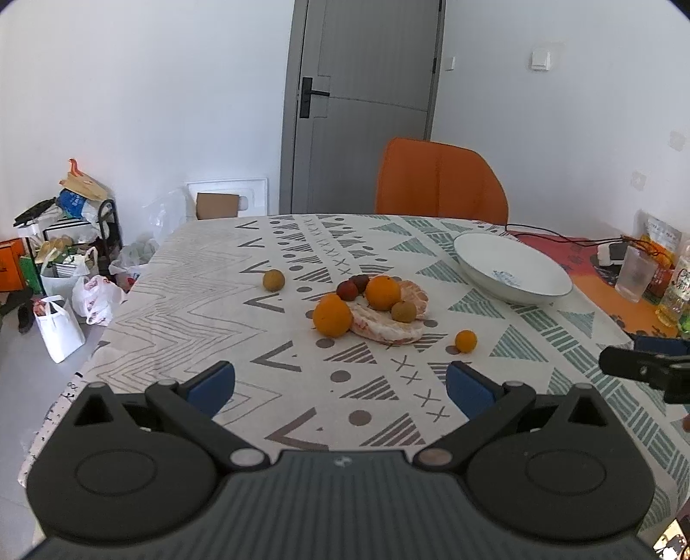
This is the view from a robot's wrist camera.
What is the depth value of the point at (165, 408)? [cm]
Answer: 7.5cm
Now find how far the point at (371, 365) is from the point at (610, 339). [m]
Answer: 0.363m
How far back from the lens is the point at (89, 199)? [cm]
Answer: 125.7cm
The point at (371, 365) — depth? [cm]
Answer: 28.8cm
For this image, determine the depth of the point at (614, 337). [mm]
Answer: 341mm
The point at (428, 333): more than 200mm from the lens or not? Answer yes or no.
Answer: yes
